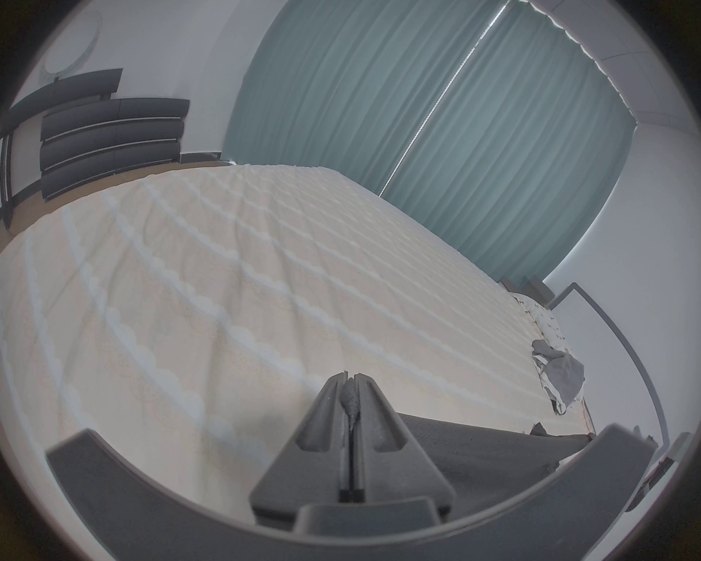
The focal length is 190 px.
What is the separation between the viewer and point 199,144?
4.065ft

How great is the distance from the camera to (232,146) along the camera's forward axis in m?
1.49

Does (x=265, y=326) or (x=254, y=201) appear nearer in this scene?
(x=265, y=326)

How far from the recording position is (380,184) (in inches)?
53.09

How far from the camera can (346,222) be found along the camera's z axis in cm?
49.2

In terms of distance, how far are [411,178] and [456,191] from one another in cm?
34.9

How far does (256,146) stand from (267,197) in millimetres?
1678

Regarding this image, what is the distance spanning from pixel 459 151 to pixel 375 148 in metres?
0.61

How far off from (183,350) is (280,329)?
0.308ft

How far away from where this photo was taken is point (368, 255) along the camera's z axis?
408 millimetres

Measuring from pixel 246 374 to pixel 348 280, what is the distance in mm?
204

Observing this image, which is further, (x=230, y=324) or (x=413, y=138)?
(x=413, y=138)

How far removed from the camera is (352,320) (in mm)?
248

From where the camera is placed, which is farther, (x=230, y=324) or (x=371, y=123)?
(x=371, y=123)

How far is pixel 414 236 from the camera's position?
752 millimetres

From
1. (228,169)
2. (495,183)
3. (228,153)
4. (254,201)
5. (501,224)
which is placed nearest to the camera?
(254,201)

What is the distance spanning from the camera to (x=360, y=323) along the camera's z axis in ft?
0.83

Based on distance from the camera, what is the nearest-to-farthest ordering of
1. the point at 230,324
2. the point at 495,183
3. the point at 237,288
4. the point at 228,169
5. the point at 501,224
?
the point at 230,324 → the point at 237,288 → the point at 228,169 → the point at 495,183 → the point at 501,224

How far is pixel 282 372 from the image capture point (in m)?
0.16

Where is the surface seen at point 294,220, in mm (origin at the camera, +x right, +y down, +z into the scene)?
(-113, -124, 370)

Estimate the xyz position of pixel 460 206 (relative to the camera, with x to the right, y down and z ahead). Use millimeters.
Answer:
(832, -563, 1244)

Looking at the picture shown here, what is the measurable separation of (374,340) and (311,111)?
1.74m

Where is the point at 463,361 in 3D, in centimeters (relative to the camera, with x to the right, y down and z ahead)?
(20.7, 14.7, 29.8)
